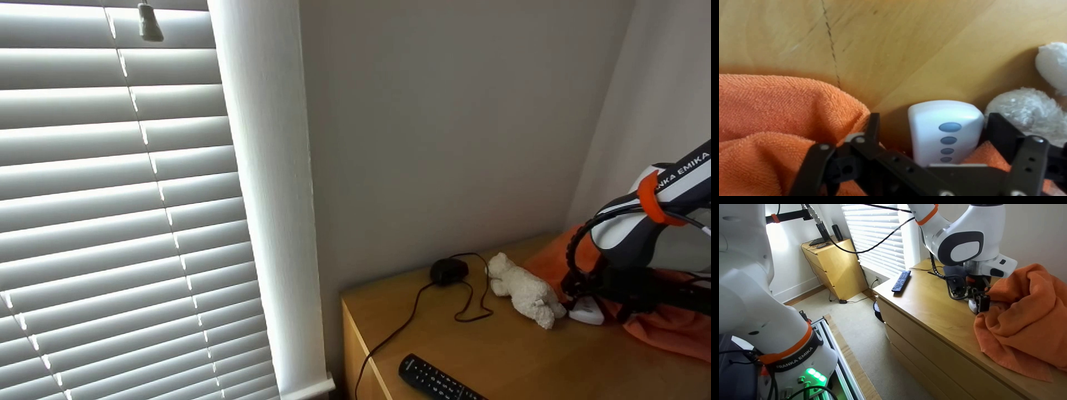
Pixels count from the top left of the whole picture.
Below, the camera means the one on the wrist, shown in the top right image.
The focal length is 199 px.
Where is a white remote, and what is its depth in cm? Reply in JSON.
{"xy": [946, 133], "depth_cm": 15.9}
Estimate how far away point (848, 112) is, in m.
0.155
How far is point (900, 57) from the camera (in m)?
0.157
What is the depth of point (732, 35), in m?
0.144
